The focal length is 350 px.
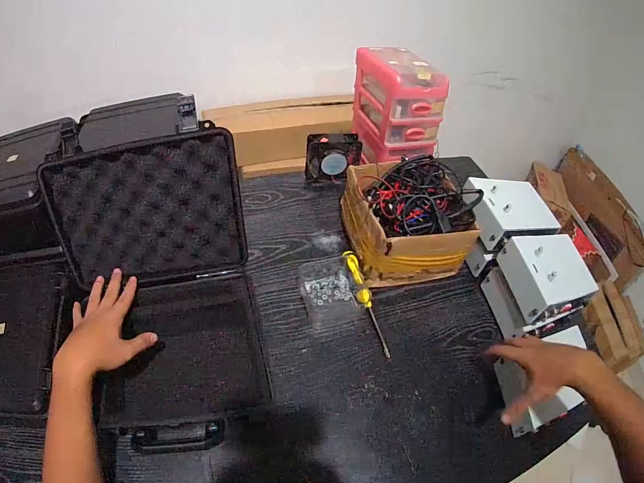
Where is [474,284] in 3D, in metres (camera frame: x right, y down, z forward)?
(0.319, 0.088, 0.675)

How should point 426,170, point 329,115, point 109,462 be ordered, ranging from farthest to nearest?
point 329,115 > point 426,170 > point 109,462

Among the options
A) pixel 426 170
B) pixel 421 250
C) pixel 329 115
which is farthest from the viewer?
pixel 329 115

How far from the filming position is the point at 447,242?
0.57 meters

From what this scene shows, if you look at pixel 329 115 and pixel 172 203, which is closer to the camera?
pixel 172 203

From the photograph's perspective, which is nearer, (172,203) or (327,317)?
(172,203)

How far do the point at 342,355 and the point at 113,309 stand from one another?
0.36m

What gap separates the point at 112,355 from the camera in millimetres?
362

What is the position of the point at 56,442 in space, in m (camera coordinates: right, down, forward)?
(-0.292, 0.245, 0.270)

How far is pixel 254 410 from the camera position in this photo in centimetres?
47.0

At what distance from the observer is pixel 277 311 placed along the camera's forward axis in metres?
0.59

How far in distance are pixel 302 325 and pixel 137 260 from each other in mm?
290

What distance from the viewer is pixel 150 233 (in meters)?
0.46

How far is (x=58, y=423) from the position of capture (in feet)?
0.92

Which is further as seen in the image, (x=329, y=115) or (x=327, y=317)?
(x=329, y=115)

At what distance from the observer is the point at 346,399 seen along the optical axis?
0.50m

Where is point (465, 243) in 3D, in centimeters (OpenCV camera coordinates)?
(25.9, 0.4, 59.3)

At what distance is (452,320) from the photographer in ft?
2.00

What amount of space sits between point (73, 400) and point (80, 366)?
4.5cm

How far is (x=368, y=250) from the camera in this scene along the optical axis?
0.61m

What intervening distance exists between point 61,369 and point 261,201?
550 mm

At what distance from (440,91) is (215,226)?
498 mm

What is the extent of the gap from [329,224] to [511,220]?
37.7 cm
